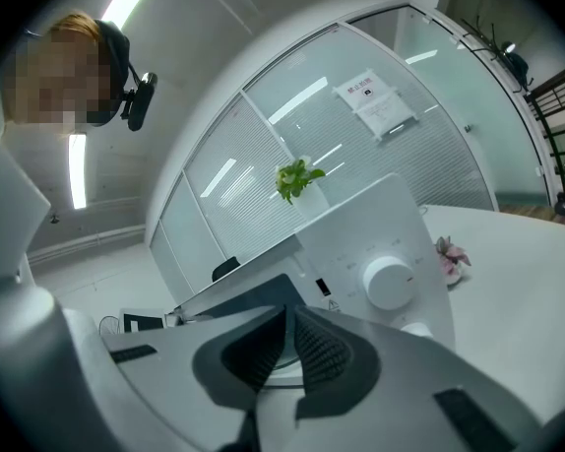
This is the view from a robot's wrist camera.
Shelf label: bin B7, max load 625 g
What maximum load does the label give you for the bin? 625 g
What distance separates the control knob at pixel column 387, row 280 from the camera (metres)? The camera is 0.084 m from the control knob at pixel column 387, row 280.
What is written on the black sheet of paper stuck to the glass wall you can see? The sheet is white, not black, and its writing is too unclear to read.
How far does the camera sit from the spot at pixel column 415, row 250 (metres)? I'd estimate 0.087 m.
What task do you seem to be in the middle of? Using a white microwave
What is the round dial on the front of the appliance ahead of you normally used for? It is turned to adjust a setting, such as the cooking time or power.
